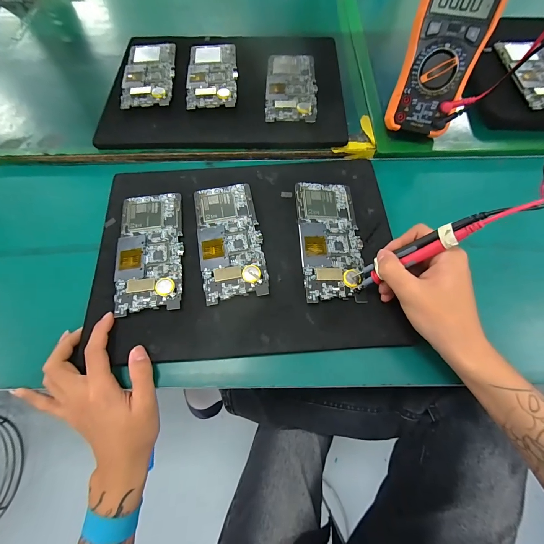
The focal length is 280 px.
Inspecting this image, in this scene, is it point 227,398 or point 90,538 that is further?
point 227,398

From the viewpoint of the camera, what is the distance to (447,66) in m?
0.34

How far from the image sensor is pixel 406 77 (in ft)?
1.15

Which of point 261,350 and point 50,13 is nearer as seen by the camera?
point 261,350

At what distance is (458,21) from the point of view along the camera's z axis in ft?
1.03

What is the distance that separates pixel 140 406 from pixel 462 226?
32.7cm

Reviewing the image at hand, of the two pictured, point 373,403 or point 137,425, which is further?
point 373,403

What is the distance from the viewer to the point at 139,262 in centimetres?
32.0

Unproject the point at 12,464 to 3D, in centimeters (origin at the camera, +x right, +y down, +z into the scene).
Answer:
(-79.9, 59.1, 87.1)

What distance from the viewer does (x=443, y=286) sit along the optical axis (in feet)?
0.79

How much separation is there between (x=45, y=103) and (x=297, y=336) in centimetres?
82.2

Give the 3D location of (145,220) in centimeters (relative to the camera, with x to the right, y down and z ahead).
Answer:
(-15.4, -6.3, 34.5)

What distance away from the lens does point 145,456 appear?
0.28 m

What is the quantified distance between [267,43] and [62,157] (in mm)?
368

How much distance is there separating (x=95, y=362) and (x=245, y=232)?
202mm

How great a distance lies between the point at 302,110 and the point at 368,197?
0.15 meters

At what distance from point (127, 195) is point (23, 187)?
293 millimetres

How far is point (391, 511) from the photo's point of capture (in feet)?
1.16

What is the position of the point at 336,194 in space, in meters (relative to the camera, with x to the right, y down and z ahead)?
(0.082, -0.098, 0.358)

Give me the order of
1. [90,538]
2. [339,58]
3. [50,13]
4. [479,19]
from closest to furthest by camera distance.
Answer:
[90,538] → [479,19] → [339,58] → [50,13]

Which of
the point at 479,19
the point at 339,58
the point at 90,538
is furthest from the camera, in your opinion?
the point at 339,58

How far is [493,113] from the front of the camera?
397mm

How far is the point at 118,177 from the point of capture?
384 mm
